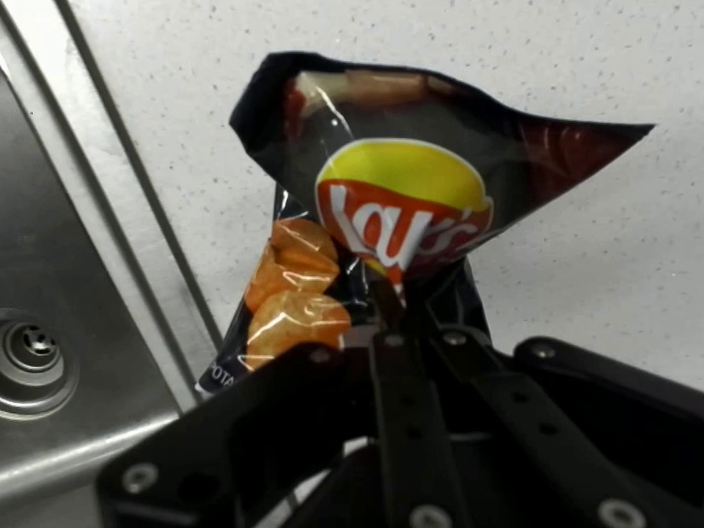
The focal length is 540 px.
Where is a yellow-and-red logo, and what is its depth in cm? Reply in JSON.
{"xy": [404, 202], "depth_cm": 14.5}
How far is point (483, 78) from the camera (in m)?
0.316
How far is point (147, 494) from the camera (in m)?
0.081
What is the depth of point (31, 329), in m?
0.527
